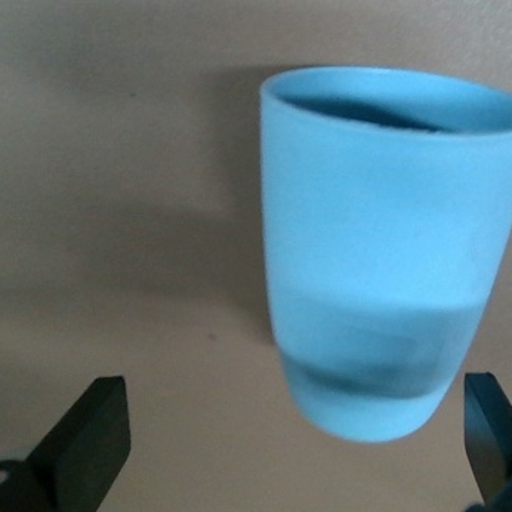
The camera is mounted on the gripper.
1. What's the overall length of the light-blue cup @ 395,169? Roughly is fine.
12 cm
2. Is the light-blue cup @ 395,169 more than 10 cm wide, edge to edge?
No
